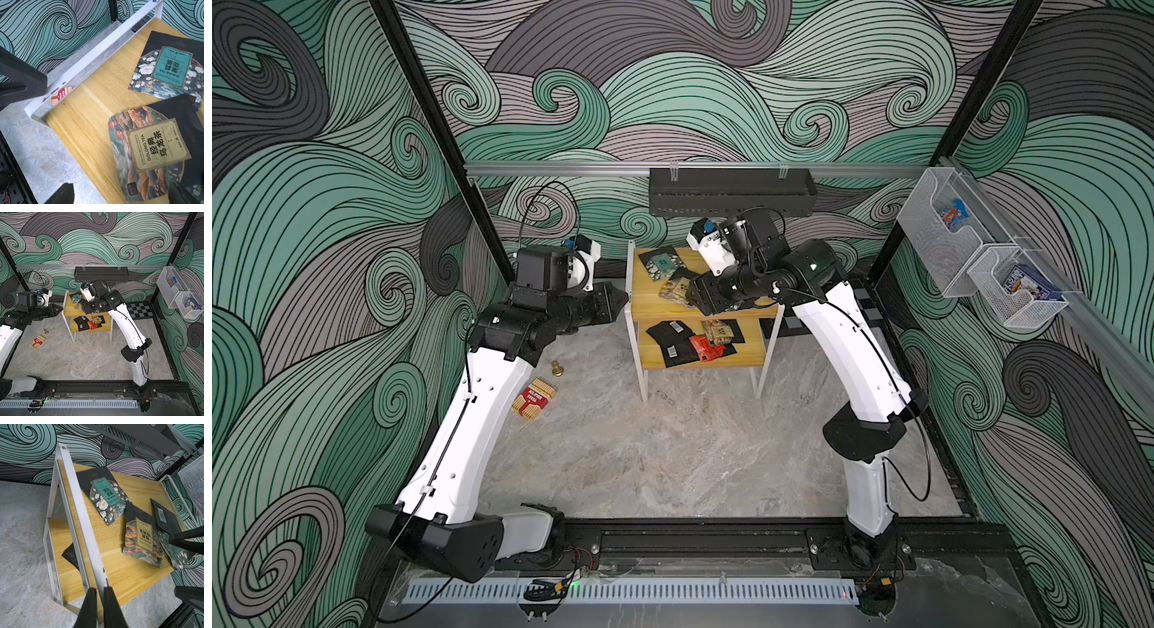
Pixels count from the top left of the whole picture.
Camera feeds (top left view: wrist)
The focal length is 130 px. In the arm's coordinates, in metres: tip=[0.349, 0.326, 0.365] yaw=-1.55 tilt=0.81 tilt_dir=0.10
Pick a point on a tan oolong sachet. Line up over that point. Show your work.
Tan oolong sachet: pixel (157, 149)
Where the gripper would land: (121, 184)
Error right in the image ~ 0.035 m
Error up in the image ~ 0.030 m
Image right, in the arm's axes = (cos(yaw), sin(yaw)) = (cos(-1.55), sin(-1.55)) = (0.021, -1.000)
Image up, in the arm's axes = (-sin(yaw), cos(yaw)) = (1.000, 0.021)
Move = error right * image right + error up * image up = 0.035 * (0.021, -1.000) + 0.030 * (1.000, 0.021) = (0.031, -0.034) m
Target = tip + move = (0.349, 0.326) + (0.031, -0.034) = (0.380, 0.292) m
Distance to move = sqrt(0.031**2 + (-0.034)**2) = 0.046 m
Lined up before moving (within 0.02 m)? 0.046 >= 0.02, so no
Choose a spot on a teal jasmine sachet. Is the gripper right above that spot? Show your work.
Teal jasmine sachet: pixel (171, 66)
Where the gripper would land: (121, 184)
Error right in the image ~ 0.059 m
Error up in the image ~ 0.121 m
Image right, in the arm's axes = (cos(yaw), sin(yaw)) = (cos(-1.55), sin(-1.55)) = (0.021, -1.000)
Image up, in the arm's axes = (-sin(yaw), cos(yaw)) = (1.000, 0.021)
Move = error right * image right + error up * image up = 0.059 * (0.021, -1.000) + 0.121 * (1.000, 0.021) = (0.122, -0.056) m
Target = tip + move = (0.349, 0.326) + (0.122, -0.056) = (0.471, 0.270) m
Distance to move = sqrt(0.122**2 + (-0.056)**2) = 0.134 m
Lined up (within 0.02 m)? 0.134 >= 0.02, so no
